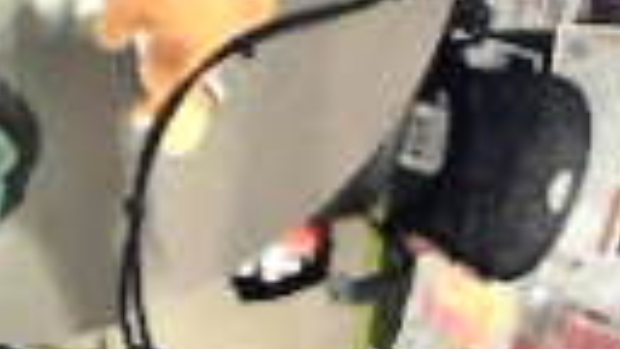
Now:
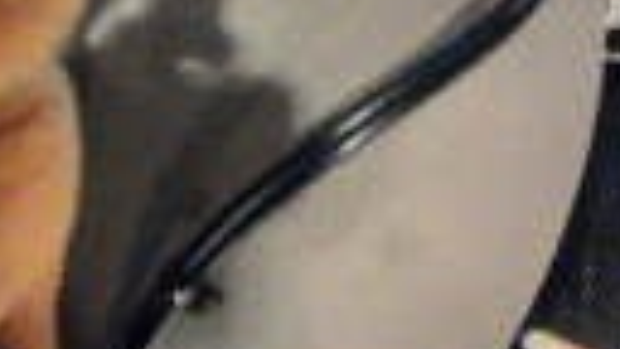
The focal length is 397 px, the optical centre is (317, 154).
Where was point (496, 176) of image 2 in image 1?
[357, 74]
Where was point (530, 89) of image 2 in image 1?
[383, 40]
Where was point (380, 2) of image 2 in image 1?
out of view
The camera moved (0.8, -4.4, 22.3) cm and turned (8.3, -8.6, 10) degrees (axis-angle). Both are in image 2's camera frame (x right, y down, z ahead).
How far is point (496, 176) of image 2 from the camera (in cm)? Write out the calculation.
In image 1: (357, 74)
Lens distortion: too large to triangulate
Estimated depth ≈ 16.4 cm
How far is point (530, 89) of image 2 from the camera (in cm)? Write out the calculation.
In image 1: (383, 40)
Lens distortion: too large to triangulate
Estimated depth ≈ 17.1 cm
